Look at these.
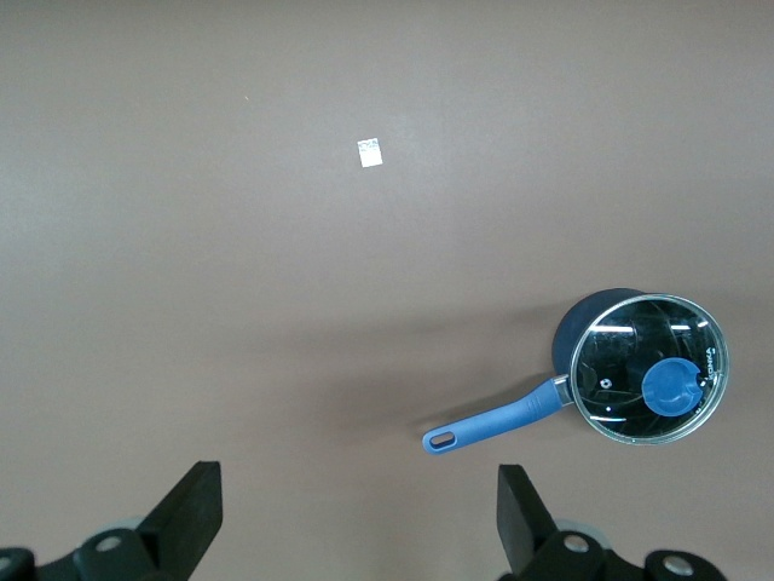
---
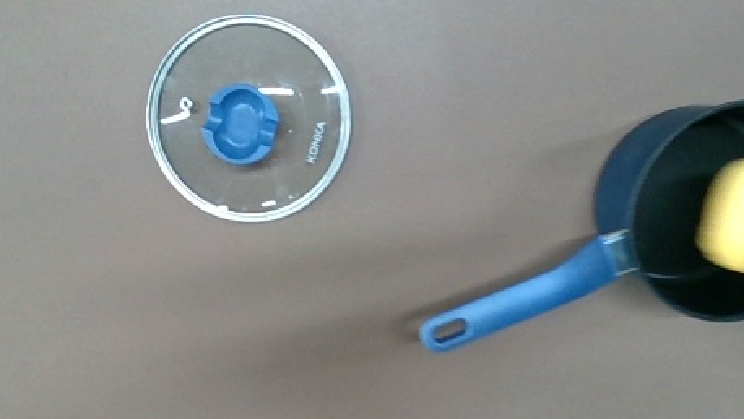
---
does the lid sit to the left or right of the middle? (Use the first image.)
right
